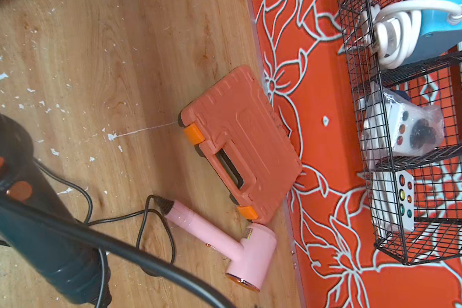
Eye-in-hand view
What's the minimum gripper opening that fits around the orange tool case?
=> 261 mm
